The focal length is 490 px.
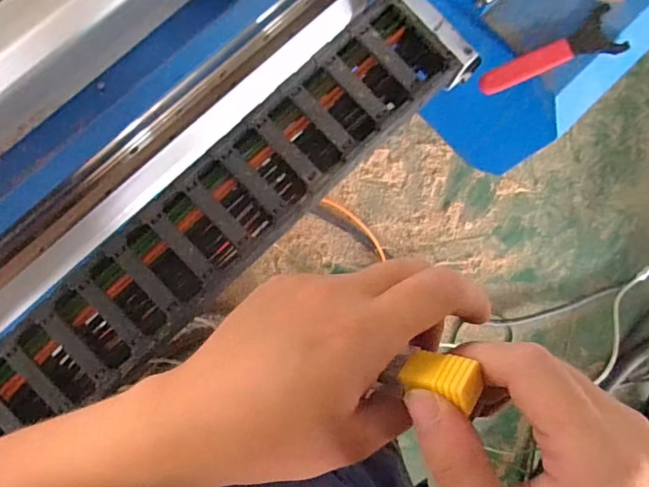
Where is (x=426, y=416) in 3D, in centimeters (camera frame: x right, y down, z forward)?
(3.9, 6.7, 18.0)

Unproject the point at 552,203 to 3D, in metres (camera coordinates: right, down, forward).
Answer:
(0.638, -0.098, 1.435)

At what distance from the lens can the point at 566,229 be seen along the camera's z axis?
1.431 m

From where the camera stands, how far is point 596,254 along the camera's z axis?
1.424m

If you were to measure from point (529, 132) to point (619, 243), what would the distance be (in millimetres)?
865

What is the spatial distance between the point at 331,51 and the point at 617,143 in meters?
1.126

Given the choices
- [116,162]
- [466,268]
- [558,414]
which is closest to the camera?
[558,414]

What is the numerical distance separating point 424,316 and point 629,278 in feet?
4.671

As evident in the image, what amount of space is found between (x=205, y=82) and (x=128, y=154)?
137 millimetres

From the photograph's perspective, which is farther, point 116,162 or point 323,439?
point 116,162

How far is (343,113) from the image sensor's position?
2.494 ft

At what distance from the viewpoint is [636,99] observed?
155.1 cm

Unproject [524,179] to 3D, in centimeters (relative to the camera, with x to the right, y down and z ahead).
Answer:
(56.2, -16.8, 145.0)

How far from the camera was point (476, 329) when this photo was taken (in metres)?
1.345

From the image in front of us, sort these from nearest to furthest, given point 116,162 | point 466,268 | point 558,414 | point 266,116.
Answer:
point 558,414, point 116,162, point 266,116, point 466,268

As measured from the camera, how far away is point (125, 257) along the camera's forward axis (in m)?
0.664

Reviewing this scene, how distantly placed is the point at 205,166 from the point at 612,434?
61.1 centimetres

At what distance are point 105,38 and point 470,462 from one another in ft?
2.039

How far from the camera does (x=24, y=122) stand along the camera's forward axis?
1.986 ft

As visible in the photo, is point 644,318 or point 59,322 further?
point 644,318

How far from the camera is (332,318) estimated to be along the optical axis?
18.6cm

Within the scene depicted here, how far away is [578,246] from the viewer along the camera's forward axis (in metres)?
1.420

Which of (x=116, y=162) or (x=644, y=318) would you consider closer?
(x=116, y=162)
